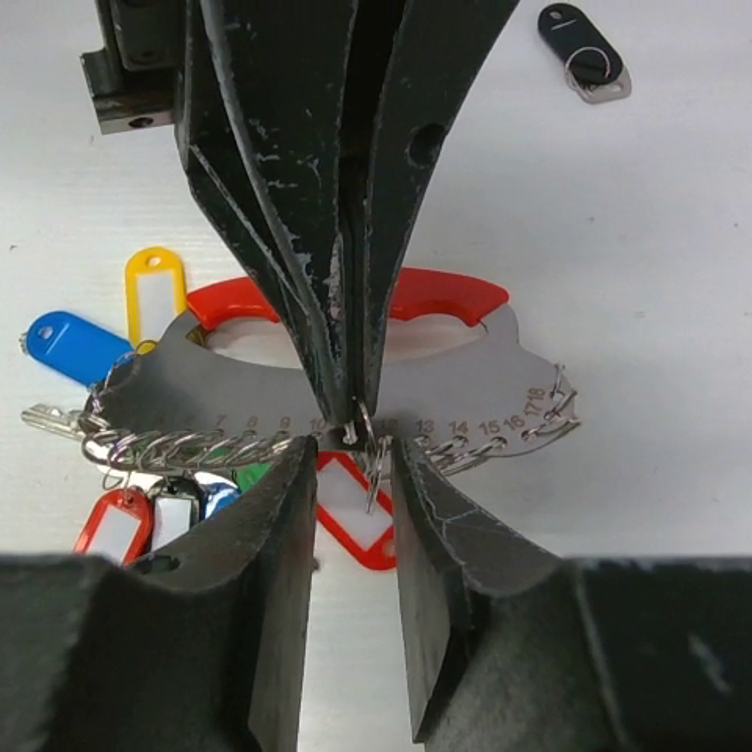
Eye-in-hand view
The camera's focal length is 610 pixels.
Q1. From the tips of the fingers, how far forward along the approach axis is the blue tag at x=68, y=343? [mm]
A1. 73 millimeters

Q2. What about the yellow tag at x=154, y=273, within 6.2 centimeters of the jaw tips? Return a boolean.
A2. false

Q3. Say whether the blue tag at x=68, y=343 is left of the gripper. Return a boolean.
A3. true

